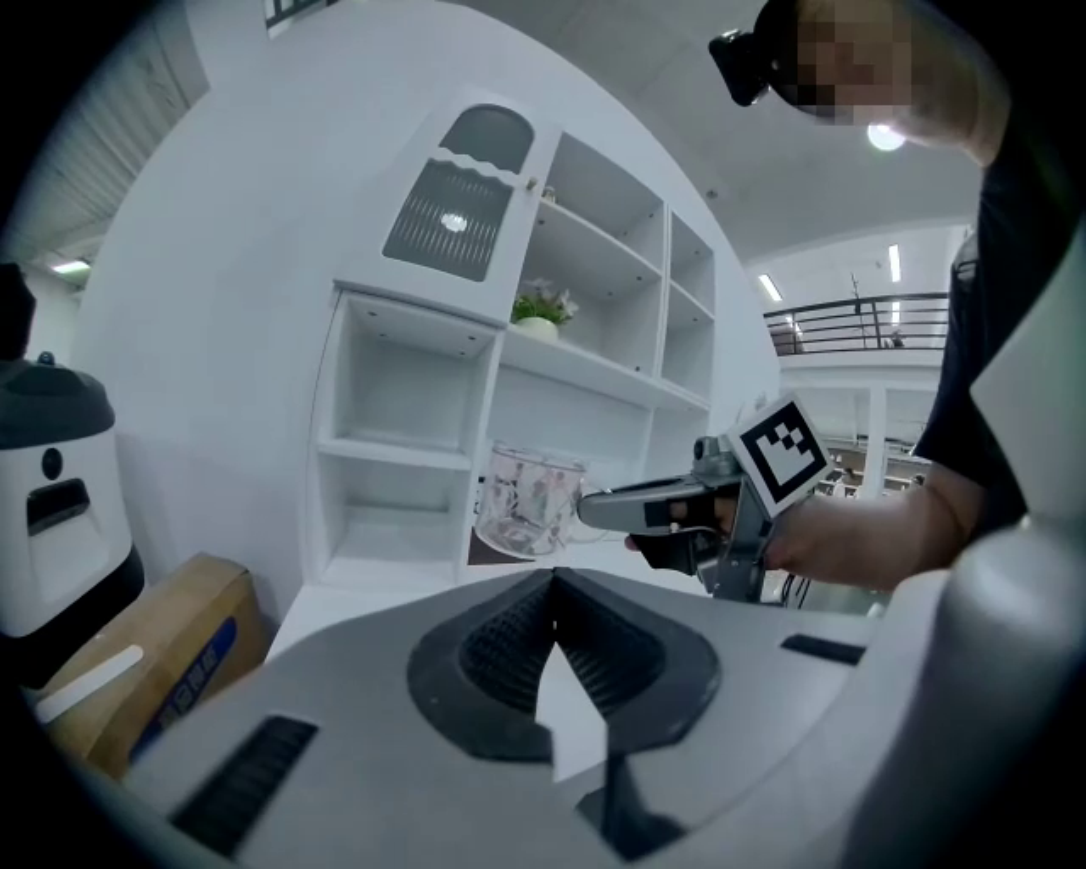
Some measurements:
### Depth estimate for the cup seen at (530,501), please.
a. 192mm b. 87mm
a.

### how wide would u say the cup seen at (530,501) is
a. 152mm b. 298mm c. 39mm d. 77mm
d.

